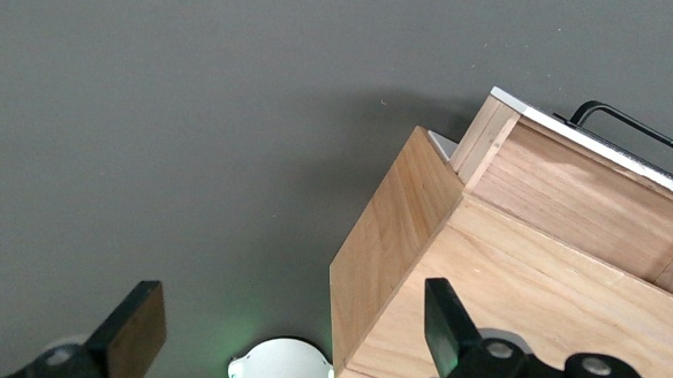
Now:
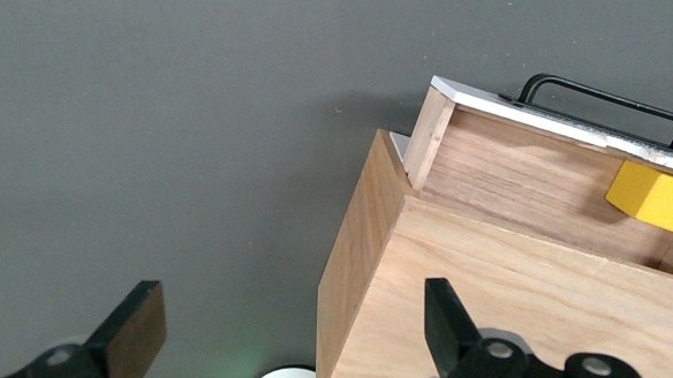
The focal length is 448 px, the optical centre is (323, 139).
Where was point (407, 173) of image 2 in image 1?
[457, 172]
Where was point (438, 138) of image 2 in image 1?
[498, 145]
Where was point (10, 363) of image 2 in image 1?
[11, 300]
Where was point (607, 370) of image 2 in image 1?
on the gripper
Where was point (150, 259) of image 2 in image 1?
[172, 217]
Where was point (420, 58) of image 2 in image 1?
[468, 65]
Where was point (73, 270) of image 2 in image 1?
[92, 217]
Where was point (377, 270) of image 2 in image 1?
[423, 256]
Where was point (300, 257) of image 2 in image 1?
[318, 235]
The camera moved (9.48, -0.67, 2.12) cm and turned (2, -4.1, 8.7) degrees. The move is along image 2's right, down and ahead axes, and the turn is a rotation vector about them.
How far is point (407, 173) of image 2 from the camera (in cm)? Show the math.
In image 1: (457, 172)
Lens distortion: small
Corrected for the turn = (457, 172) rotated by (-2, 4.1, -8.7) degrees = (498, 165)
Parallax in x = 498 - 407 = 91 px
Pixels from centre = 498 - 323 = 175 px
Depth = (focal length * move right - pixels from centre * move ahead) / parallax = (448 * 9.48 - 175 * 2.12) / 91 = (4247.04 - 371) / 91 = 3876.04 / 91 = 42.6 cm
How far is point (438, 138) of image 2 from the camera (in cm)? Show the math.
In image 1: (498, 145)
Lens distortion: small
Corrected for the turn = (498, 145) rotated by (-2, 4.1, -8.7) degrees = (536, 131)
Parallax in x = 536 - 438 = 98 px
Pixels from centre = 536 - 323 = 213 px
Depth = (focal length * move right - pixels from centre * move ahead) / parallax = (448 * 9.48 - 213 * 2.12) / 98 = (4247.04 - 451.56) / 98 = 3795.48 / 98 = 38.7 cm
